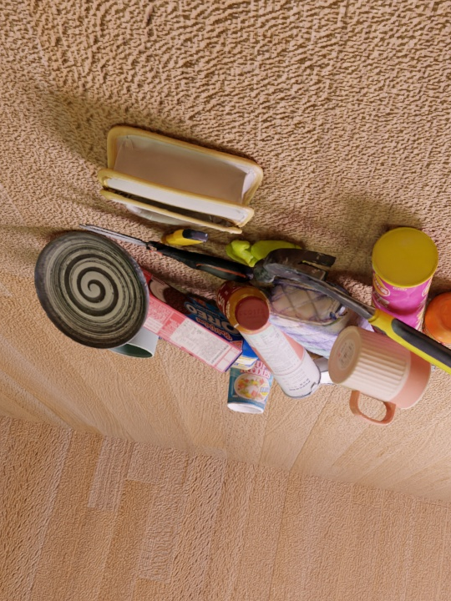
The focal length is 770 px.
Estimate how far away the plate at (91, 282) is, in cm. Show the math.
Edge pixels: (89, 231), (89, 347)
True size across the view: about 16.3 cm
Apparent size = 347 - 231 = 116 px
Distance = focal length * true size / apparent size = 770 * 16.3 / 116 = 108.2 cm
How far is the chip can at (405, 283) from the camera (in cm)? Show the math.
Edge pixels: (407, 226), (407, 324)
True size across the view: about 11.9 cm
Apparent size = 324 - 226 = 98 px
Distance = focal length * true size / apparent size = 770 * 11.9 / 98 = 93.5 cm
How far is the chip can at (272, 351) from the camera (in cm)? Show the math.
Edge pixels: (242, 298), (311, 393)
True size across the view: about 18.0 cm
Apparent size = sqrt((311 - 242)^2 + (393 - 298)^2) = 117 px
Distance = focal length * true size / apparent size = 770 * 18.0 / 117 = 118.5 cm
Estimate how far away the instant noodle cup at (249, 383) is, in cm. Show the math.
Edge pixels: (257, 360), (257, 413)
True size across the view: about 10.1 cm
Apparent size = 413 - 360 = 53 px
Distance = focal length * true size / apparent size = 770 * 10.1 / 53 = 146.7 cm
